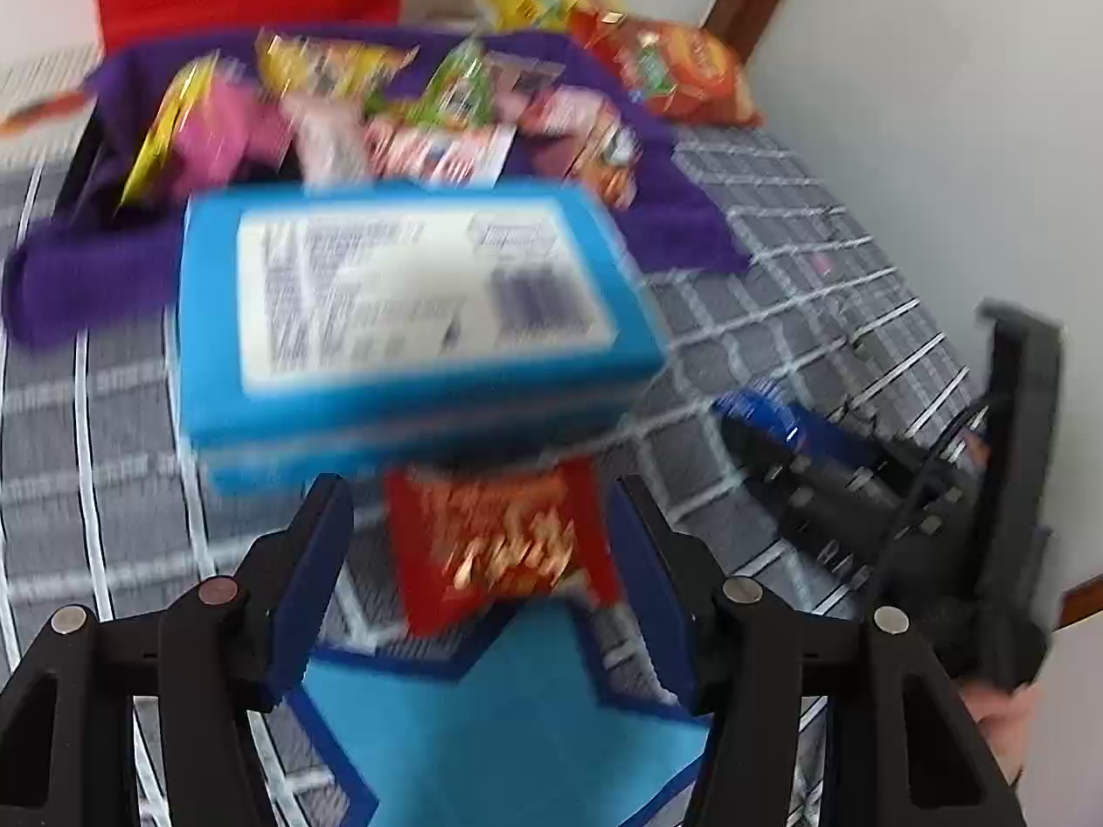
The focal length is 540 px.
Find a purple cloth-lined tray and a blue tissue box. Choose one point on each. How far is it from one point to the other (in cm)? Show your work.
Purple cloth-lined tray: pixel (87, 267), depth ≈ 16.6 cm
Blue tissue box: pixel (364, 330), depth ≈ 15.0 cm
Difference across the image ≈ 12.2 cm
Depth difference = 16.6 - 15.0 = 1.6 cm
Distance = √(difference across the image² + depth difference²) = √(12.2² + 1.6²) = 12.3 cm
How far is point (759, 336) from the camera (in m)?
0.278
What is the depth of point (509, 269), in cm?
17.5
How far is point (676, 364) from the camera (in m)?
0.250
